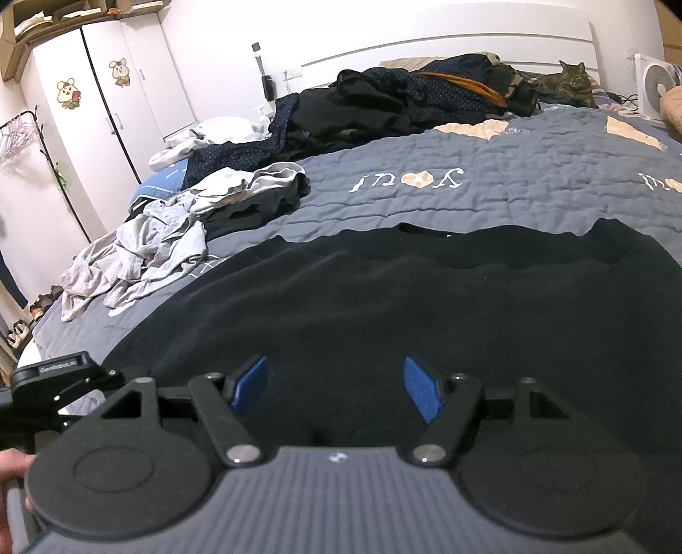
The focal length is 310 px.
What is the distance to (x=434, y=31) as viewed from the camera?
1.18 meters

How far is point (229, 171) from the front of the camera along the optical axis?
2.366ft

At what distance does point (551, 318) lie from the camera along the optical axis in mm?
198

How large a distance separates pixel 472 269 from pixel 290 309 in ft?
0.55

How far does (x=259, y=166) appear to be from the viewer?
77.4 cm

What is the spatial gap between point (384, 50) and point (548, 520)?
1.88 metres

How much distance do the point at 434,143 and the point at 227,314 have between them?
0.62 meters

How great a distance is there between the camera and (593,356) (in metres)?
0.16

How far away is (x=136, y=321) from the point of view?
405 mm

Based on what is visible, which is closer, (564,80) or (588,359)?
(588,359)

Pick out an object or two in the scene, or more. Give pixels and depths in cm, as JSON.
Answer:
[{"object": "bed", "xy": [533, 192], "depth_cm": 39.1}]

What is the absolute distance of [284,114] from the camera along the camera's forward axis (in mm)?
814

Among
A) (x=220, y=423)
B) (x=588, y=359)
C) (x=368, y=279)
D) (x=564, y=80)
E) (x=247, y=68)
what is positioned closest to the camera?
(x=220, y=423)

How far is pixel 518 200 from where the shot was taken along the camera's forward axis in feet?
1.27

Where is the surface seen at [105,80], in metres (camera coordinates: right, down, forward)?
(-1.552, -1.392, 1.352)

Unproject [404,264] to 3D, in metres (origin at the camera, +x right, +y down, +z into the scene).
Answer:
(0.063, -0.021, 0.289)

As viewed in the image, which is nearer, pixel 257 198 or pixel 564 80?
pixel 257 198

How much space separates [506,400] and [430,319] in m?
0.16
